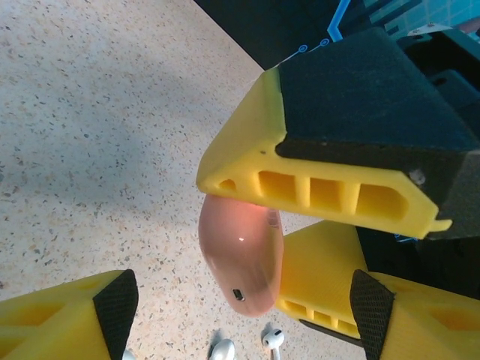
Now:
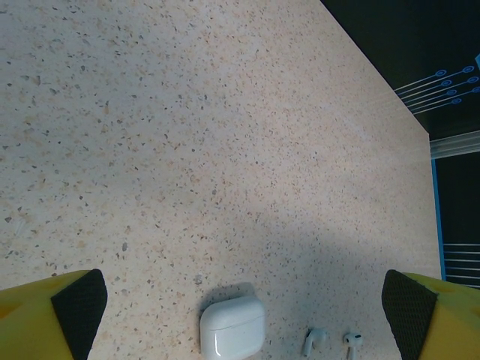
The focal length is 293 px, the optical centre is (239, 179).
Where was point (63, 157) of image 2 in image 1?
out of view
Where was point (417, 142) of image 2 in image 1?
hidden
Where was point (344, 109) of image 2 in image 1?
[213, 82]
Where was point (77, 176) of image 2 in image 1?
out of view
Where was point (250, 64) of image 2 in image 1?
[58, 10]
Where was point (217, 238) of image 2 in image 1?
[12, 248]
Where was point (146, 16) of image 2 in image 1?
out of view
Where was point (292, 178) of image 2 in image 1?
[152, 155]
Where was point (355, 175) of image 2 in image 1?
hidden
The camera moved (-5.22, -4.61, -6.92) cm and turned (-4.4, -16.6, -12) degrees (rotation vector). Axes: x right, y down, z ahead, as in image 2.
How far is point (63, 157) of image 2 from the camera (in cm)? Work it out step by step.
In image 1: out of view, so can't triangulate
Depth ≈ 17.4 cm
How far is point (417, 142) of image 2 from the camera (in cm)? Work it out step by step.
In image 1: hidden, so can't triangulate
Depth ≈ 66.9 cm
